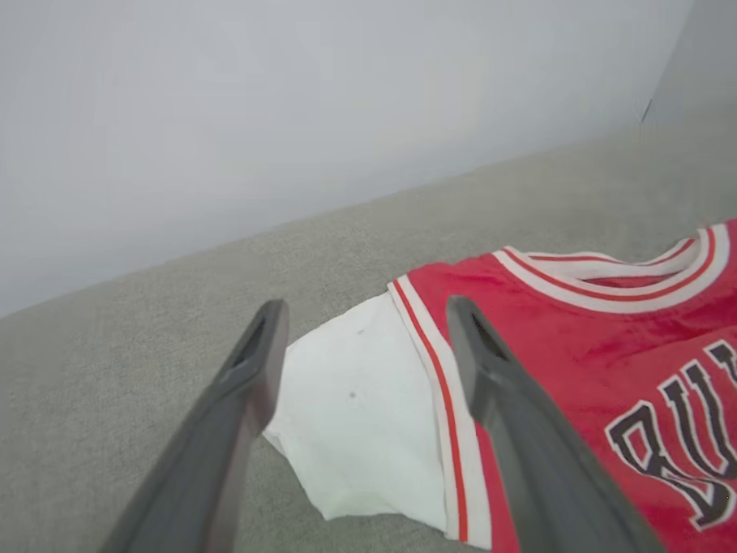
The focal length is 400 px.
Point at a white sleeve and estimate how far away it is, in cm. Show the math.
Pixel: (352, 428)
Opposite edges: (333, 318), (363, 515)
Apparent size = sqrt((363 - 333)^2 + (515 - 318)^2) = 199 px
Physical size ≈ 11.4 cm
Distance from the camera = focal length * physical size / apparent size = 400 * 11.4 / 199 = 22.9 cm
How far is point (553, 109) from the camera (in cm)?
52.1
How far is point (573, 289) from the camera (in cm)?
27.1
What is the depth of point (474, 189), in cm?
39.8
